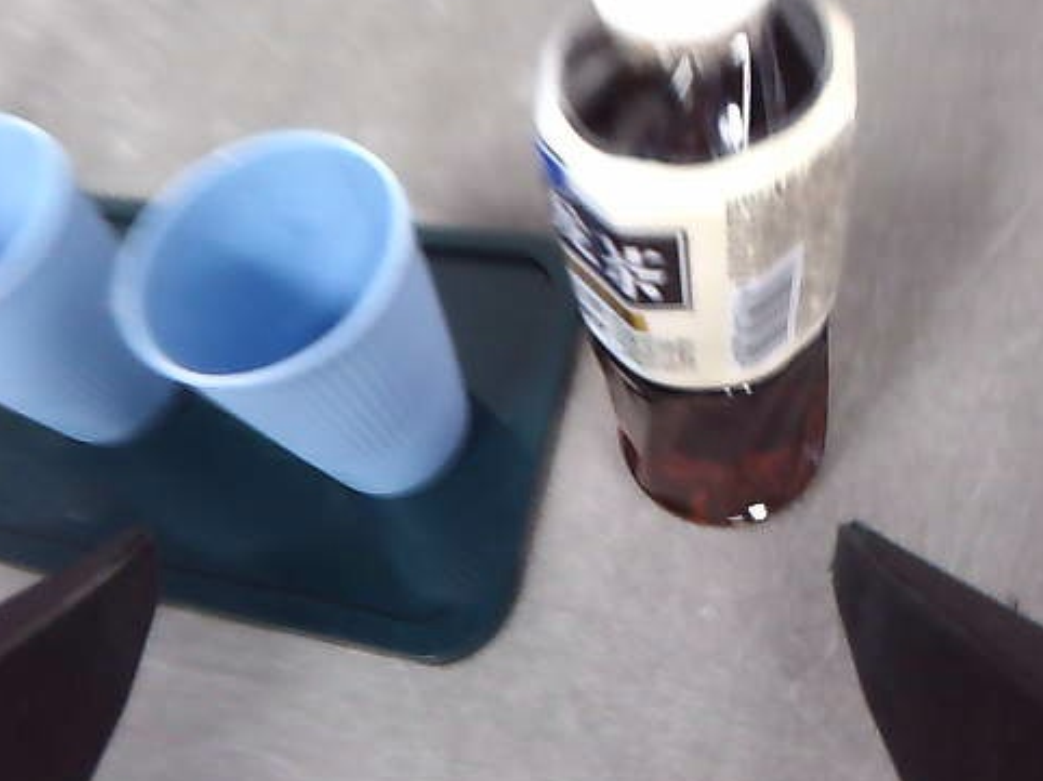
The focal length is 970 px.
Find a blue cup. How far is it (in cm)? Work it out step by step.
Location: (273, 288)
Endpoints: (158, 197), (461, 382)
Size in pixels = sqrt((461 - 158)**2 + (382 - 197)**2) = 355 px
Real size ~ 11.0 cm
Distance = focal length * real size / size in pixels = 970 * 11.0 / 355 = 30.1 cm
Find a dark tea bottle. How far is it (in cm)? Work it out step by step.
Location: (697, 98)
Endpoints: (546, 168), (849, 168)
Size in pixels = 849 - 546 = 303 px
Real size ~ 5.7 cm
Distance = focal length * real size / size in pixels = 970 * 5.7 / 303 = 18.2 cm
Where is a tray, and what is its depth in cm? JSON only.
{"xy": [265, 541], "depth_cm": 34.0}
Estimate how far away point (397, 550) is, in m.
0.328
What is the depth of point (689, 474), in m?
0.284
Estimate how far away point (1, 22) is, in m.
0.537
